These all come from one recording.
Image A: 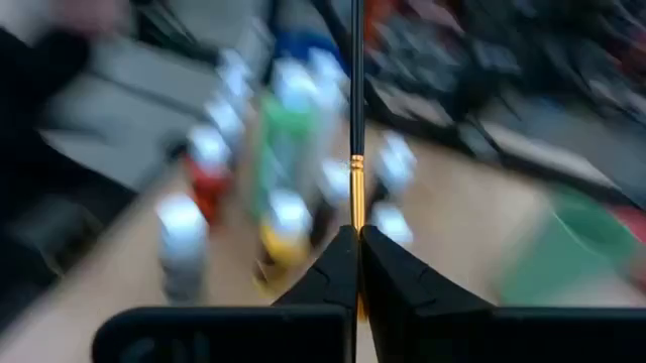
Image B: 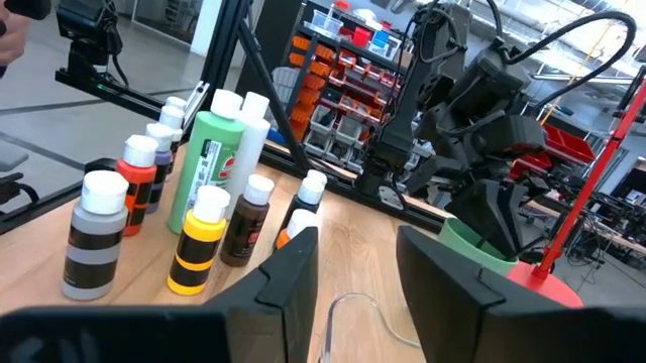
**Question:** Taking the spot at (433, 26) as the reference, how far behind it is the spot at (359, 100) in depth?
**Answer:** 1.700 m

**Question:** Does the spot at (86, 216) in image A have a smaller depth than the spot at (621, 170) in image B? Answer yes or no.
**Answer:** yes

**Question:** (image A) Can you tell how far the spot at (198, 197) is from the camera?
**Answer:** 0.297 m

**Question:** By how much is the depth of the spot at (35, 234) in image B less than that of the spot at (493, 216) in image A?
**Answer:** 0.198 m

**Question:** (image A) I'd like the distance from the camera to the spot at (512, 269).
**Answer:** 0.368 m

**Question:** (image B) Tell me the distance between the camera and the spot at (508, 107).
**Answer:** 0.372 m

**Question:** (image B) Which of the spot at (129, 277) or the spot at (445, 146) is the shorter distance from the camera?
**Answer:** the spot at (129, 277)

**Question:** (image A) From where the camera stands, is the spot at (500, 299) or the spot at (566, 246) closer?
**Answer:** the spot at (566, 246)

